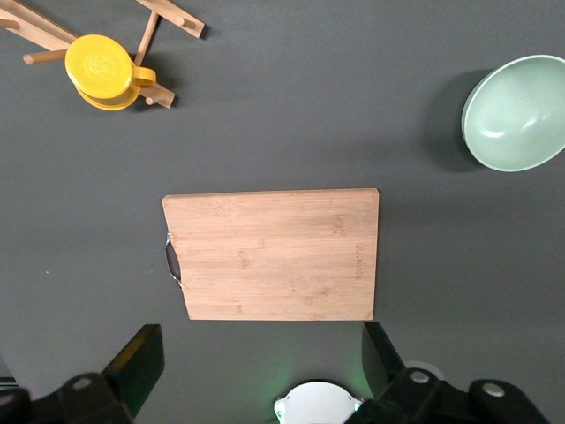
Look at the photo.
How much further away from here is the spot at 335,244 than the spot at 431,406? 44.3 centimeters
Determine whether the spot at 97,232 is positioned at a distance of less than 100 centimeters from the camera. Write 1 for yes and 0 for no. 1
Out of the spot at 346,238 and the spot at 30,58, which is closer in? the spot at 30,58
What distance separates the spot at 500,376 from the camera? 63.7 centimeters
Report the depth value at the spot at 422,278. 56.5 centimeters
Judging from the image, how far is the spot at 97,232 from the spot at 431,406? 60.4 centimeters
